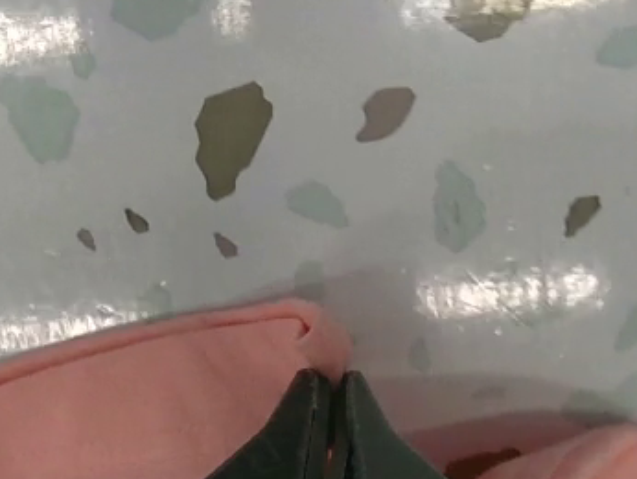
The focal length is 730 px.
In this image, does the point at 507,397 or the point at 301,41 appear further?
the point at 507,397

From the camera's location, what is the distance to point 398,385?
169 millimetres

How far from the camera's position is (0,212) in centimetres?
15.8

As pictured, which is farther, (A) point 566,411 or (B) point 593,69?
(A) point 566,411

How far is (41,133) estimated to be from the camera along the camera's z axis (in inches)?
6.03

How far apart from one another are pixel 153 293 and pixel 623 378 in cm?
11.2

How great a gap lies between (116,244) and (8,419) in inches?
1.98

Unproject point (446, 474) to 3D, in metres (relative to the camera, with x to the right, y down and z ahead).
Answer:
(0.032, 0.059, 0.176)

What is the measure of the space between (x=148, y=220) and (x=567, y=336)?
9.9 centimetres

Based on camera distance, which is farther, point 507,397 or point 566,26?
point 507,397

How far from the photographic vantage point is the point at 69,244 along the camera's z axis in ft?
0.52

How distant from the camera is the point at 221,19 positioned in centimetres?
14.7

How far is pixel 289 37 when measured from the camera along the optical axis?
0.485 ft

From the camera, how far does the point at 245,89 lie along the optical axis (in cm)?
15.1

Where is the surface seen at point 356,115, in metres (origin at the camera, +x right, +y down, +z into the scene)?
(0.008, -0.025, 0.152)

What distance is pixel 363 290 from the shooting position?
16.3cm

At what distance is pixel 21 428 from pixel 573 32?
0.15m

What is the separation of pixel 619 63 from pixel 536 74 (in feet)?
0.06

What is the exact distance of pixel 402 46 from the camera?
14.8cm

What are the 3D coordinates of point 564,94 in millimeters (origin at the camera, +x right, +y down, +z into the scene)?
(51, -30, 151)

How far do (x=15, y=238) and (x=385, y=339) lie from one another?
0.278 ft
